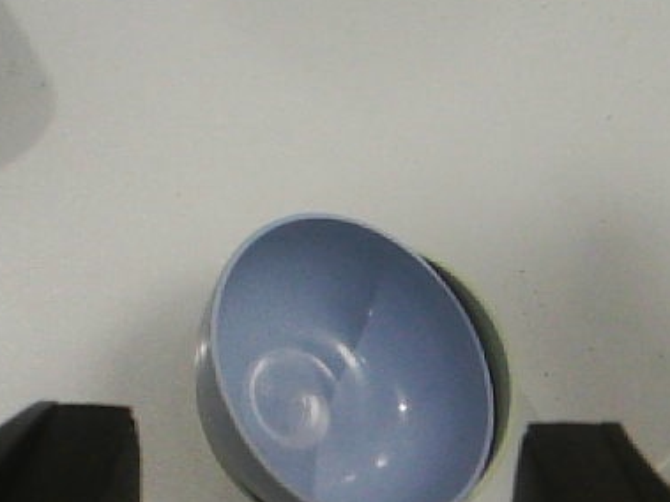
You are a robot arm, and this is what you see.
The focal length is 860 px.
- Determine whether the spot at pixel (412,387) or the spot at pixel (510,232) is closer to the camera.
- the spot at pixel (412,387)
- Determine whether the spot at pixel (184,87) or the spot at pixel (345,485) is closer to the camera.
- the spot at pixel (345,485)
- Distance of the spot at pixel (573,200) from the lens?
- roughly 47.7cm
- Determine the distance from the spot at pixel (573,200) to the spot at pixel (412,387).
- roughly 15.6cm
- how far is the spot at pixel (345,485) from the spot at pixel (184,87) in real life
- roughly 23.9cm
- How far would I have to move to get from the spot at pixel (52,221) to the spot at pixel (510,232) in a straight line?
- roughly 23.7cm
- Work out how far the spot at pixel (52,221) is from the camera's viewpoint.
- roughly 43.6cm
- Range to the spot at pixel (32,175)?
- roughly 44.7cm
